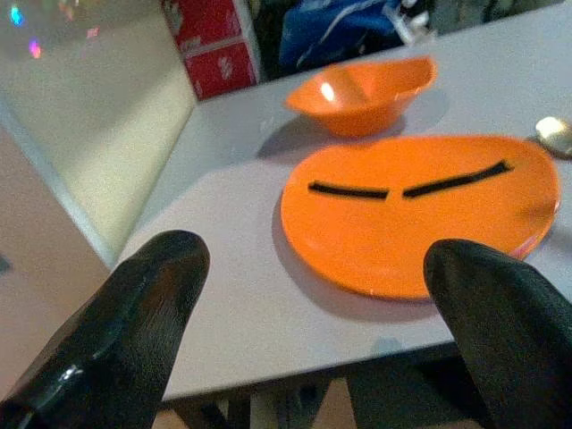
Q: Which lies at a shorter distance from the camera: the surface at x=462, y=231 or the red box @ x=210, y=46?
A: Looks like the surface at x=462, y=231.
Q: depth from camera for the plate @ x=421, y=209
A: The camera is 0.301 meters from the plate @ x=421, y=209.
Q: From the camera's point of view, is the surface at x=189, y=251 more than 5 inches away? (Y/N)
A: N.
